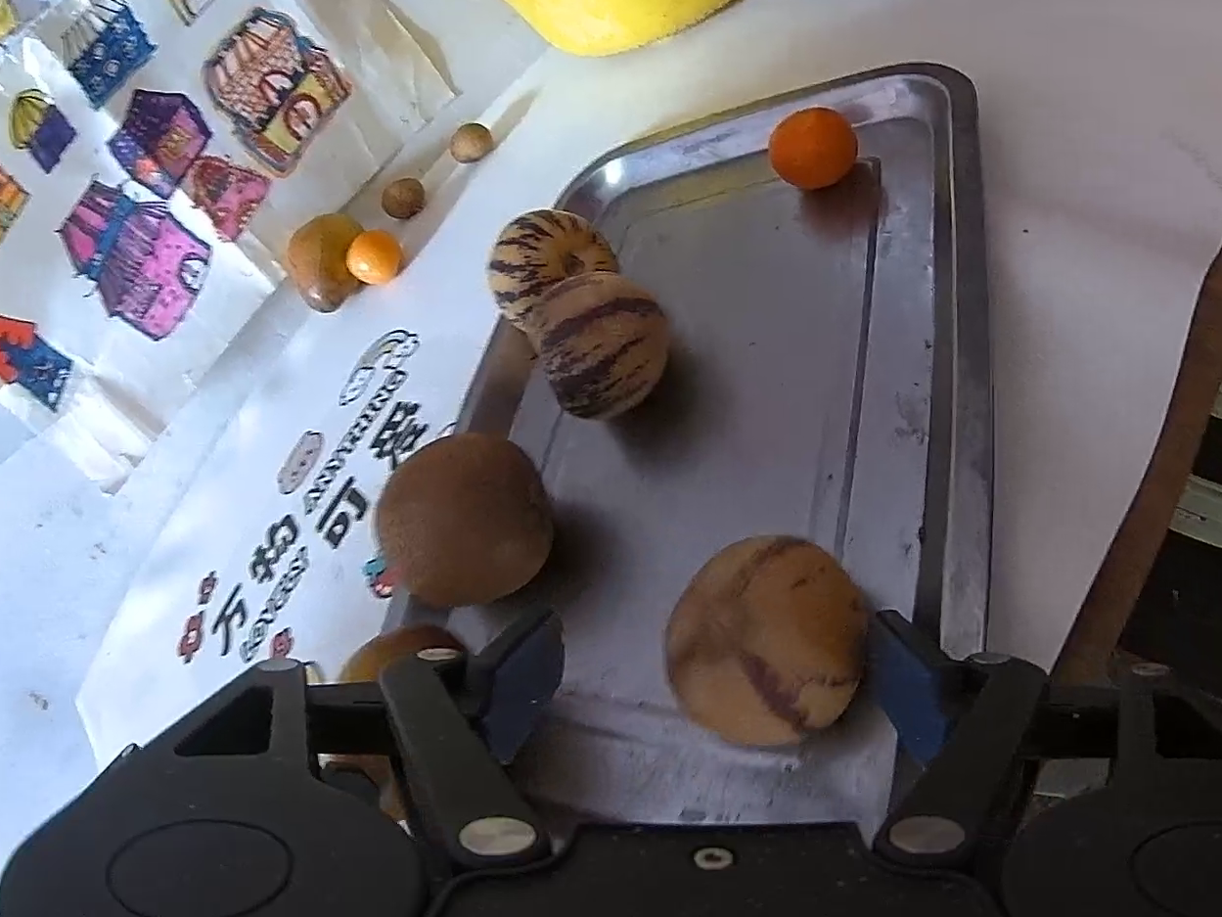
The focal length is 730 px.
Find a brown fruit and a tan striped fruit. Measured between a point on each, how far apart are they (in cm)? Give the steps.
Brown fruit: pixel (467, 520), depth ~ 21.5 cm
Tan striped fruit: pixel (765, 637), depth ~ 15.3 cm
Gap across the image ~ 8.9 cm
Depth gap = 21.5 - 15.3 = 6.2 cm
Straight-line distance = sqrt(gap across the image**2 + depth gap**2) = sqrt(8.9**2 + 6.2**2) = 10.8 cm
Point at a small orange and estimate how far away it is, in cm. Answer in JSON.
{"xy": [811, 148], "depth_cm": 25.8}
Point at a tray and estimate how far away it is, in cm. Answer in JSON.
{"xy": [966, 363], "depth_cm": 19.4}
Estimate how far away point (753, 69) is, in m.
0.352
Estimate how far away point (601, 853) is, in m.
0.054
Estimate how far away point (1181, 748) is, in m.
0.069
